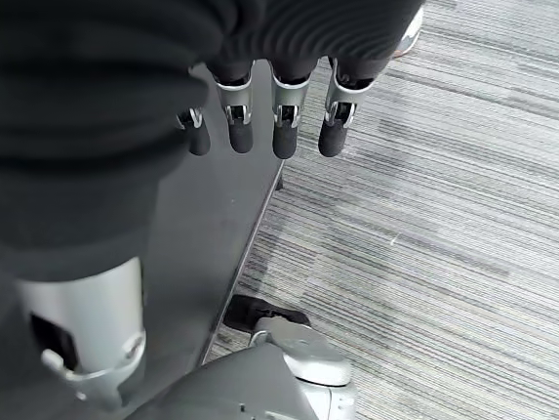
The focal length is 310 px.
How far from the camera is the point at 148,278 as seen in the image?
0.771 feet

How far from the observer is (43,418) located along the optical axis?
0.16m

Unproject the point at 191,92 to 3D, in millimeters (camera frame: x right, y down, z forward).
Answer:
(-19, -25, 66)

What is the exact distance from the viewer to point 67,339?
74 mm

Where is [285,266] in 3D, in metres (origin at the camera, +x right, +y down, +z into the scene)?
(0.011, 0.114, 0.620)

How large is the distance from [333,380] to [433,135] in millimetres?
531

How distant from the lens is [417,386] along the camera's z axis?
552 millimetres

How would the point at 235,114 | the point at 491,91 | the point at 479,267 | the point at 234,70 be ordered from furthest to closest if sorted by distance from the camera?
the point at 491,91 > the point at 479,267 > the point at 235,114 > the point at 234,70

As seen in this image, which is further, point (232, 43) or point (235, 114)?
point (235, 114)

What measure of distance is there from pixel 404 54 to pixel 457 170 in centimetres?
27.6

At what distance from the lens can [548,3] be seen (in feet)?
2.26

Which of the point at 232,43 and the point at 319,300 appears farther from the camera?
the point at 319,300

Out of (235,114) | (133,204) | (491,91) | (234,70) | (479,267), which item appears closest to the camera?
(133,204)

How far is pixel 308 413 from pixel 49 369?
5.53 inches

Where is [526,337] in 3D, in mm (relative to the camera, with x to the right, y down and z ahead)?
(429, 223, 553)

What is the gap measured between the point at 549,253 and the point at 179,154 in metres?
0.73

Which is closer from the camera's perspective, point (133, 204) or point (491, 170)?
point (133, 204)

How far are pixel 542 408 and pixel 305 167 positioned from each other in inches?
23.37

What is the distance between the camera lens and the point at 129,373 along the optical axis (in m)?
0.09

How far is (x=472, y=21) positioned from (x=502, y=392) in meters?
0.73

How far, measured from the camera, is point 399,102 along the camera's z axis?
0.67 metres

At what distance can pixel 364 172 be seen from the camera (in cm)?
64.5

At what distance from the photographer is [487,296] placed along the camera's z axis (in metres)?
0.57
